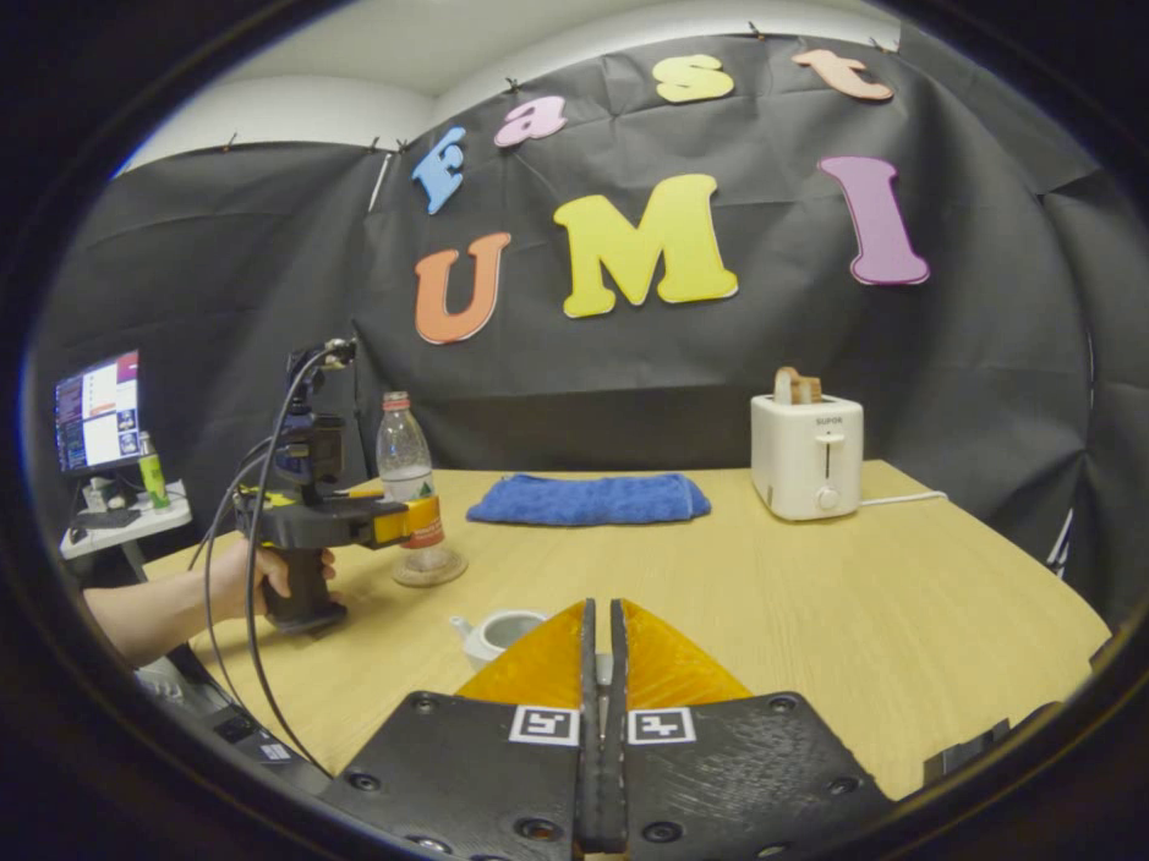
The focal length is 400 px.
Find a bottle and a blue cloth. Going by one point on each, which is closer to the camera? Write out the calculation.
Bottle: at (428, 565), depth ≈ 41.3 cm
Blue cloth: at (526, 498), depth ≈ 62.8 cm
Compare the depths: 41.3 < 62.8
Closer: bottle
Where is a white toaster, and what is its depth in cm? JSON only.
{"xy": [804, 434], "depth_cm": 45.5}
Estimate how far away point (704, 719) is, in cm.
6.6
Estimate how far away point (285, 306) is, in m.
0.944
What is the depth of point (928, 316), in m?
0.521
